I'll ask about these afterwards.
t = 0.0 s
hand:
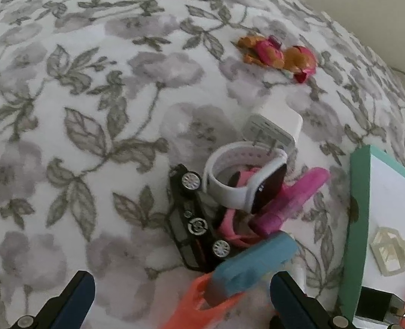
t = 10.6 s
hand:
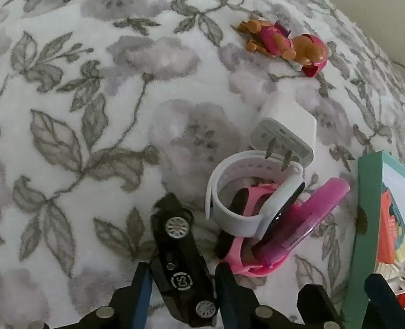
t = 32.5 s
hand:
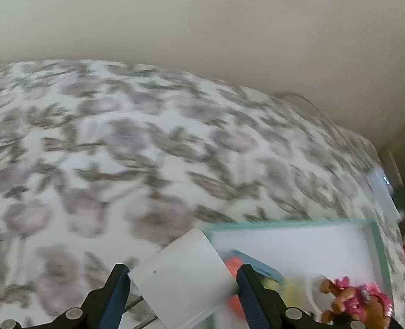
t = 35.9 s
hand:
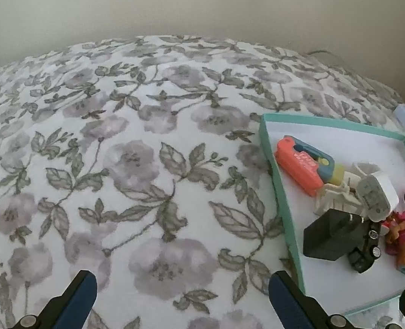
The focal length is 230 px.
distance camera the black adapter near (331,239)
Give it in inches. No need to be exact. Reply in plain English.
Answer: Approximately 6 inches.
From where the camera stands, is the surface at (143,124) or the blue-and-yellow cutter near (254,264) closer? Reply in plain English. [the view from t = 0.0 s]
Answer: The blue-and-yellow cutter near (254,264) is closest.
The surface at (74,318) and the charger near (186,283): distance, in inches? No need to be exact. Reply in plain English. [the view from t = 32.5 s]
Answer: roughly 2 inches
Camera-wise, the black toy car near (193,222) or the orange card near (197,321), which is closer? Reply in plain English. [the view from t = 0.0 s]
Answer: I'd say the orange card.
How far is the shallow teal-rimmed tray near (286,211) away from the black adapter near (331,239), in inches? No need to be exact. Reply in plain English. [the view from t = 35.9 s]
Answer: roughly 2 inches
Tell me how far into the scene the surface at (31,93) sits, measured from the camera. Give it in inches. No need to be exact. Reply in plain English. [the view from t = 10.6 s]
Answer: Roughly 5 inches.
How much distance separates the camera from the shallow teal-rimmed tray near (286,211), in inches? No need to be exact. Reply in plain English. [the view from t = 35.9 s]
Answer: Its depth is about 8 inches.
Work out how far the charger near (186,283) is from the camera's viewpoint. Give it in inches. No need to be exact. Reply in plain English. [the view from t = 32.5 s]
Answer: Roughly 4 inches from the viewpoint.
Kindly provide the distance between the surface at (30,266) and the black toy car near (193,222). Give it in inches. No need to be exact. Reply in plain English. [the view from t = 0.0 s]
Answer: About 5 inches apart.
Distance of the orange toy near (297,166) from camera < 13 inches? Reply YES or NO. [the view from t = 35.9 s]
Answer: YES
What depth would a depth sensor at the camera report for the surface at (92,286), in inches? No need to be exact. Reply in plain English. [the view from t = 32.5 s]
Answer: Around 7 inches.
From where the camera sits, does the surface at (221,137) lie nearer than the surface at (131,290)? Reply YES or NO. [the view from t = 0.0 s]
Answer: NO
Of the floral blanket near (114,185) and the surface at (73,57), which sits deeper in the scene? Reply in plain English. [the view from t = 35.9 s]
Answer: It's the surface at (73,57).
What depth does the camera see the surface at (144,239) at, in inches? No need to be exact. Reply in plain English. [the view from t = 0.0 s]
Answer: Looks like 6 inches.
